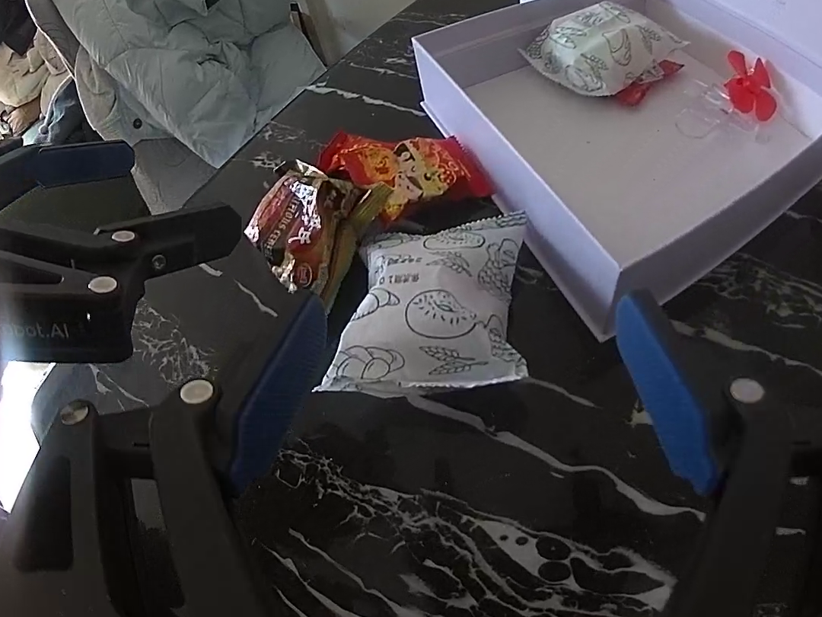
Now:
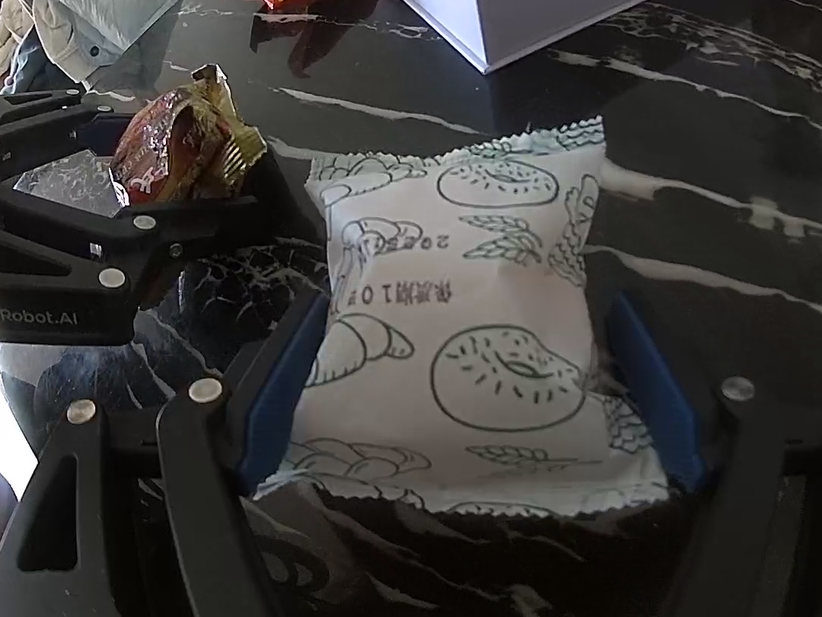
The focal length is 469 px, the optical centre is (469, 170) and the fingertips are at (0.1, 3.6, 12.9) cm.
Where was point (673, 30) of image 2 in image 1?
[757, 289]
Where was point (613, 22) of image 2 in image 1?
[709, 280]
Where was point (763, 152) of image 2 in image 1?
[811, 418]
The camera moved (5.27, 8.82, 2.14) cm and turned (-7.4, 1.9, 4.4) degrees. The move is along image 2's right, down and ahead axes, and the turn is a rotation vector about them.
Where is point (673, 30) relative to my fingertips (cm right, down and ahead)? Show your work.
Same point in image 1: (757, 289)
Lens distortion: too large to triangulate
Depth by eye ≈ 19.6 cm
Right of the camera ≈ 9.4 cm
Down from the camera ≈ -6.5 cm
From the fingertips = (right, down, depth) - fingertips = (9.4, -6.5, 19.6) - (0.1, 3.6, 12.9) = (9.3, -10.1, 6.7) cm
Would closing now pinch that exact spot? no
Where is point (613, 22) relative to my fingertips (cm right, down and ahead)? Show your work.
Same point in image 1: (709, 280)
Lens distortion: too large to triangulate
Depth by eye ≈ 20.5 cm
Right of the camera ≈ 6.8 cm
Down from the camera ≈ -6.9 cm
From the fingertips = (right, down, depth) - fingertips = (6.8, -6.9, 20.5) - (0.1, 3.6, 12.9) = (6.7, -10.5, 7.6) cm
Would closing now pinch that exact spot? no
